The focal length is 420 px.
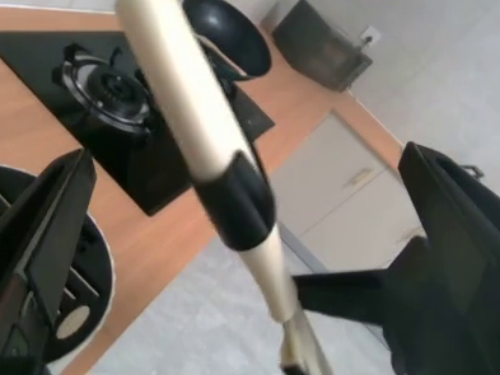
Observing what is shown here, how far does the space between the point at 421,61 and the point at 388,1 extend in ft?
0.895

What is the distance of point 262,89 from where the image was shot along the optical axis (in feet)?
3.979

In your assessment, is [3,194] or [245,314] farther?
[245,314]

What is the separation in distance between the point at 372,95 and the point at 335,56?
31.6 cm

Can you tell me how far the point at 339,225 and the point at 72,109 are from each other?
4.996 ft

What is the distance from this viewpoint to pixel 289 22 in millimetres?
1572

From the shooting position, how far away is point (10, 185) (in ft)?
0.879

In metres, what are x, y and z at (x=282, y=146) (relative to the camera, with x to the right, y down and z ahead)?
(0.076, -0.101, 1.037)

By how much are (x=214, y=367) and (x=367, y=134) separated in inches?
43.14

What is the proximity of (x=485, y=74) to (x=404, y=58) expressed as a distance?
0.302 m

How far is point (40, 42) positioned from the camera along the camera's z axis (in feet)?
2.192

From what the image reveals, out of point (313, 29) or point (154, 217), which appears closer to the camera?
point (154, 217)

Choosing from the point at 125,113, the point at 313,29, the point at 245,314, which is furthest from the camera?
the point at 245,314

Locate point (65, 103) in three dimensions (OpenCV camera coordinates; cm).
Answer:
(-28.9, -13.1, 62.5)

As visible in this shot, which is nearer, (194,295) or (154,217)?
(154,217)

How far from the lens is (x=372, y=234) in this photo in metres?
1.892

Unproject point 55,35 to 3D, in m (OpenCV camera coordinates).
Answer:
(-0.347, -0.270, 0.706)

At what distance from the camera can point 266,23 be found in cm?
161.4

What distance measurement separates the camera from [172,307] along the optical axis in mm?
1606

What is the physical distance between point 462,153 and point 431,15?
0.562m

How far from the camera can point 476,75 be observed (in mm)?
1647

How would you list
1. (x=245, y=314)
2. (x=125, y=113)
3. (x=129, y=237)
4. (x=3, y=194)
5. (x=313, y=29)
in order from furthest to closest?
(x=245, y=314)
(x=313, y=29)
(x=125, y=113)
(x=129, y=237)
(x=3, y=194)

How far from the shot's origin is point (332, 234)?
199.8cm
